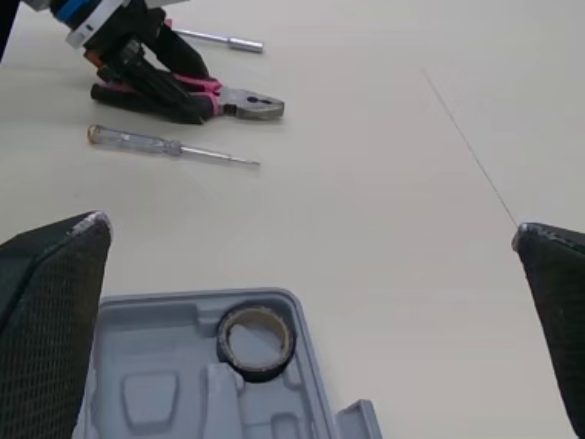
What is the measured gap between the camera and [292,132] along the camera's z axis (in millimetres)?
482

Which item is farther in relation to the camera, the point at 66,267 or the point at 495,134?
the point at 495,134

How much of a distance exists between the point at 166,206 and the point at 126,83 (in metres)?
0.11

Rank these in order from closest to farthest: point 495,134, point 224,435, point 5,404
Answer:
point 5,404
point 224,435
point 495,134

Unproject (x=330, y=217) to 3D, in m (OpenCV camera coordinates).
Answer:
(0.026, -0.002, 0.423)

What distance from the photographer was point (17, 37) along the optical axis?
1.716 ft

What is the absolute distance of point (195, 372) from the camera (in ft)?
1.03

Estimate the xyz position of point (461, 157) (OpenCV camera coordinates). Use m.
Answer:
(0.138, -0.051, 0.496)

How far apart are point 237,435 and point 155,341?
70 millimetres

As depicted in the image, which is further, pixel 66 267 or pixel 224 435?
pixel 224 435

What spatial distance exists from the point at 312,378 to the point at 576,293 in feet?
0.78

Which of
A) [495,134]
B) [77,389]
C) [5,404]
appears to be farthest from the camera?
[495,134]

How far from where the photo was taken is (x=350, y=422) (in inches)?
11.40

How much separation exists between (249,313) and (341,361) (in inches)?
2.29

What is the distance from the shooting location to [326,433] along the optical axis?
0.29 m

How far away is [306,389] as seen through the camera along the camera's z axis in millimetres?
307

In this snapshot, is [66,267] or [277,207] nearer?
[66,267]

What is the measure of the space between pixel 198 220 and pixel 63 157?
11.4cm

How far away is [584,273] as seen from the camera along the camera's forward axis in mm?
84

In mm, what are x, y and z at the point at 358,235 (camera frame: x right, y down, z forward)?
(45, 11, 414)

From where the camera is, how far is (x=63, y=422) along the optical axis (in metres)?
0.08

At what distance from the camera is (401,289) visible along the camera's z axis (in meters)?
0.39

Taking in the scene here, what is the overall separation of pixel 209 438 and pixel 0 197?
0.722ft
